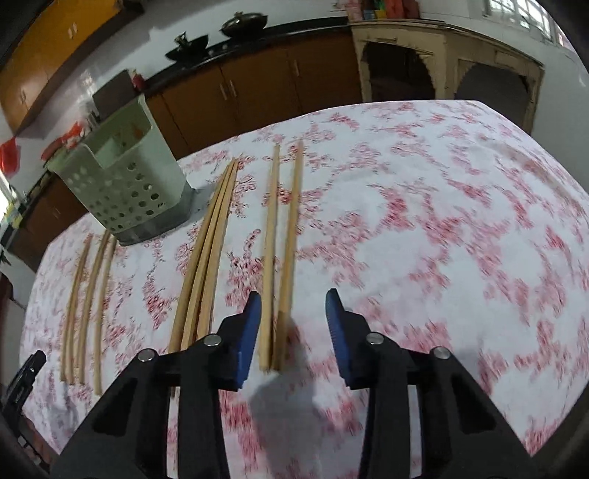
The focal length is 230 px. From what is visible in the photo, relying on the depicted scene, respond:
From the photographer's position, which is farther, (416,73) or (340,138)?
(416,73)

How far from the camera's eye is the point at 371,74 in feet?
3.381

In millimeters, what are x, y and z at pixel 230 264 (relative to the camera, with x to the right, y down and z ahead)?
(-53, 21, 186)

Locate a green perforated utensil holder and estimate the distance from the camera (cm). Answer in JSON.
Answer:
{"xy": [125, 184], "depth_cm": 17.9}

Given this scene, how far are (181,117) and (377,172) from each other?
1.351 meters

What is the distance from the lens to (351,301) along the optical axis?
144mm

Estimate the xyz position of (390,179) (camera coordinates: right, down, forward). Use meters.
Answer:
(0.097, -0.060, 0.208)

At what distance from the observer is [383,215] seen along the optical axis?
18.2cm

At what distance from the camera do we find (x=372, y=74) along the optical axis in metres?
1.031

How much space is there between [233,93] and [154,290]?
4.224 ft

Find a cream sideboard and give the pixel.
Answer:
(442, 48)

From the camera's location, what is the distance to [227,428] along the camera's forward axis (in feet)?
0.345

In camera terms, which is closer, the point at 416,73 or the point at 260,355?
the point at 260,355

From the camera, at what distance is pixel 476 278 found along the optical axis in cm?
12.8

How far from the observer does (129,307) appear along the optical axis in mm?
180

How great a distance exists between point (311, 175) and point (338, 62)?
1.294 metres

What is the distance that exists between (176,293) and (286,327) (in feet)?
0.349

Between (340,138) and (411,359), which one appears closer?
(411,359)

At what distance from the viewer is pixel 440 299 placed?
0.129 meters
